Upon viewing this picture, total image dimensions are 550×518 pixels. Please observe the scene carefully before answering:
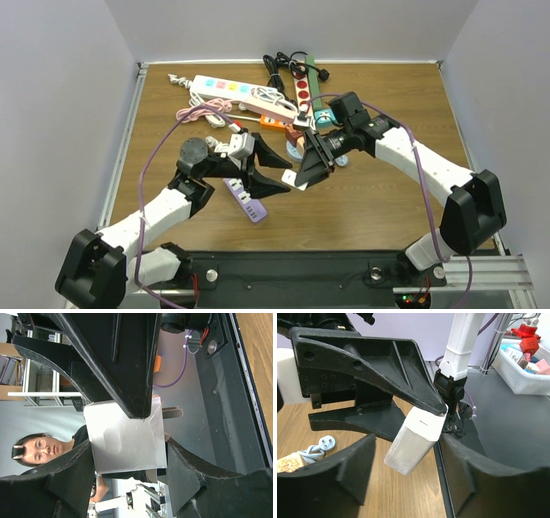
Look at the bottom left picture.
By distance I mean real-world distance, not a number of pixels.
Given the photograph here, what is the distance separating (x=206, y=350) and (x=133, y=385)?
1.310ft

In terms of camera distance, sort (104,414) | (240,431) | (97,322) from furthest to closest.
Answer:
(240,431), (104,414), (97,322)

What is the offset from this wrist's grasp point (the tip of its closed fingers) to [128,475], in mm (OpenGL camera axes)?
(-49, -345, -907)

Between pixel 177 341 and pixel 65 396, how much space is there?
175.7 cm

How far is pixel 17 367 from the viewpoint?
1.956 m

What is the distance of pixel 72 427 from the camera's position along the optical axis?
2.341 meters

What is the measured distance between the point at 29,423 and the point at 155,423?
258.1 centimetres

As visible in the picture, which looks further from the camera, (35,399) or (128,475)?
(35,399)

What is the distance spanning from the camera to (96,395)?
0.155 m

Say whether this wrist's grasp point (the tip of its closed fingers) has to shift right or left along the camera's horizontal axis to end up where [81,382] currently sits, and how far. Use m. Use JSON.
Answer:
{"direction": "left", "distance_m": 0.046}

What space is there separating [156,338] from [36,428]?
101.15 inches

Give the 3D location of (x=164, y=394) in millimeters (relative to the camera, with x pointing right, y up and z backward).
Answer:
(114, 95, -713)

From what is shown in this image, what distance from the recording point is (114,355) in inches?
3.72

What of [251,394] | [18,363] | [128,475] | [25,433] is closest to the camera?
[251,394]

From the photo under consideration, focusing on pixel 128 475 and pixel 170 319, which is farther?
pixel 128 475

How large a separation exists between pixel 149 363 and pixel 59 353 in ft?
0.318

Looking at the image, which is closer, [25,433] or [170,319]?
[170,319]

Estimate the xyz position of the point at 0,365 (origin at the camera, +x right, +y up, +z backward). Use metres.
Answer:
(-1.560, 0.586, -1.898)

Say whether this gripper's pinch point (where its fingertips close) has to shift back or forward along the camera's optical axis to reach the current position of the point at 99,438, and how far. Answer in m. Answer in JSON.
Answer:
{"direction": "back", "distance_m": 0.025}

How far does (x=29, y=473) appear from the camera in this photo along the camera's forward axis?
0.237 ft

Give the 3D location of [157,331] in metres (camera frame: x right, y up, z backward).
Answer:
(0.012, 0.049, -0.097)

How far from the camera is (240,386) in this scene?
332 millimetres

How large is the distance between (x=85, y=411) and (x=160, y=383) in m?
0.656

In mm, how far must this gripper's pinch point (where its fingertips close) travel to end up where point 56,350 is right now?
105

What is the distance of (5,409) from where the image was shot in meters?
2.211

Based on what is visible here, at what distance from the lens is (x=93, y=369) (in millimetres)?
94

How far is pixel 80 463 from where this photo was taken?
0.099 meters
